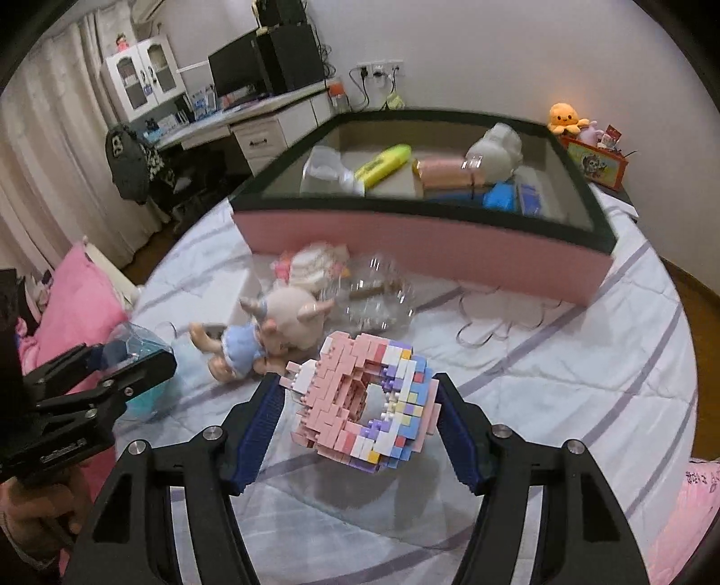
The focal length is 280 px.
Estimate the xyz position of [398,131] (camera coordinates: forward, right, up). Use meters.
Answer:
(0.306, 0.057, 0.230)

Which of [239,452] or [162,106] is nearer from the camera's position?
[239,452]

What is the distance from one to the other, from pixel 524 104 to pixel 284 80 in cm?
109.3

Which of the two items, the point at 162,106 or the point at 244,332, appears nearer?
the point at 244,332

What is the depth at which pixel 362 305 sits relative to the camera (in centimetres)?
16.4

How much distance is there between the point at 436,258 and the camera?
171mm

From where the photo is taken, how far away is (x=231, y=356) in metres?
0.144

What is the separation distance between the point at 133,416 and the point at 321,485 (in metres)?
0.158

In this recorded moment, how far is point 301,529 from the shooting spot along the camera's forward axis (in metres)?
0.102

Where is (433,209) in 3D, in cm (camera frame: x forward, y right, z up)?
(14.4, 4.4, 5.6)

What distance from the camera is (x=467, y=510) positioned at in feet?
0.313

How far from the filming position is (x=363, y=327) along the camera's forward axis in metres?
0.166

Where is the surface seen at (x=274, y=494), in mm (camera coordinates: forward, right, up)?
(114, -41, -95)

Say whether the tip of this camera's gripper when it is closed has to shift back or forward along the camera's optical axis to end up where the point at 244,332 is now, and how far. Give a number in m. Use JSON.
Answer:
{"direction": "forward", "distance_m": 0.028}

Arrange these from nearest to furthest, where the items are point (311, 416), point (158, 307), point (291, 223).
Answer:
point (311, 416)
point (291, 223)
point (158, 307)

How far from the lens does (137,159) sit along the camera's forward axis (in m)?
1.098

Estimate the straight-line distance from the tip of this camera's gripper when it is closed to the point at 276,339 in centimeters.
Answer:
5.1

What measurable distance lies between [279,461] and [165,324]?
163 millimetres

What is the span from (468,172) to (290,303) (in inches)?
6.36

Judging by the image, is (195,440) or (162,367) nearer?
(195,440)

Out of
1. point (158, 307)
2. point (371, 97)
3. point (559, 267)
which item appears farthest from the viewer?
point (371, 97)

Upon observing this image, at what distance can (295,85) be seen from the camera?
0.969 metres

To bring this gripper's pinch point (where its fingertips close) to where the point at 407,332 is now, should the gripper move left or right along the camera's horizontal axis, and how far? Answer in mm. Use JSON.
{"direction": "right", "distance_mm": 30}

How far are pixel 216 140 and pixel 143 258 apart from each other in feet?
3.752

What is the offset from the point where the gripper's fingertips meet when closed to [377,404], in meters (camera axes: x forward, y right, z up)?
(0.010, 0.011, -0.014)

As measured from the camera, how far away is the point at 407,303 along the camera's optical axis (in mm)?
165

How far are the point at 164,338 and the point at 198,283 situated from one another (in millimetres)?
61
